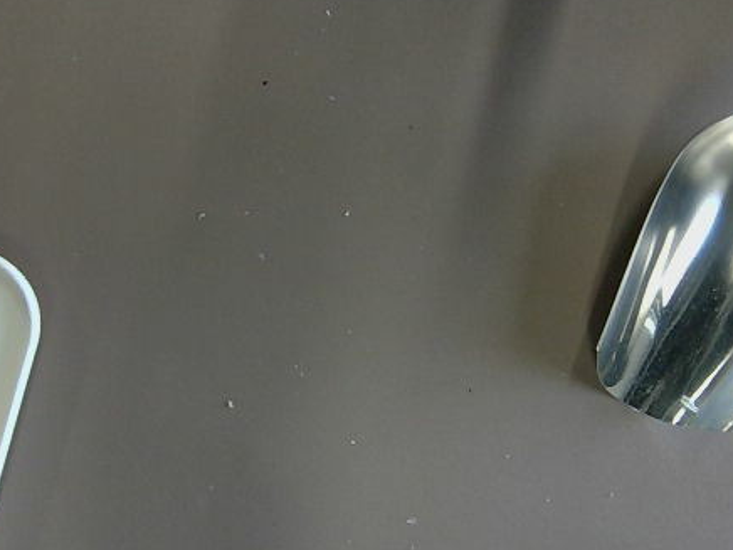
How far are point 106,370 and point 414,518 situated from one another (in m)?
0.152

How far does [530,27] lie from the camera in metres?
0.355

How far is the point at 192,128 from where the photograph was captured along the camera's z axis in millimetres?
351

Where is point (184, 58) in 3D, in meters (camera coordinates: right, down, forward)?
(-0.083, -0.099, 0.350)

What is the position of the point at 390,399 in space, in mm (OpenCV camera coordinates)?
(11, 56, 354)

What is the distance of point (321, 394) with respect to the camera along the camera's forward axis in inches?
13.89

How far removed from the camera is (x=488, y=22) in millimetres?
355

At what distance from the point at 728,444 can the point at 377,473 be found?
0.162m

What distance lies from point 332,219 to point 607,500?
17.8 cm

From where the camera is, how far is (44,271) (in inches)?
13.73

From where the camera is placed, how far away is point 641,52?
35.7 cm

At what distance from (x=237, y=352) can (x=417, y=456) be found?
9.3 cm

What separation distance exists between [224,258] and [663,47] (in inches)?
8.91

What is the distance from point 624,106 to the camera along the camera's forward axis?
357 millimetres

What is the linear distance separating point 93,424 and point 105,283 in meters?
0.062

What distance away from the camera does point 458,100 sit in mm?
354

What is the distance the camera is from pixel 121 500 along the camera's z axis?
350 mm

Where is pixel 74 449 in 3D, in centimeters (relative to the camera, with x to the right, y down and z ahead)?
(-12.8, 7.7, 34.9)
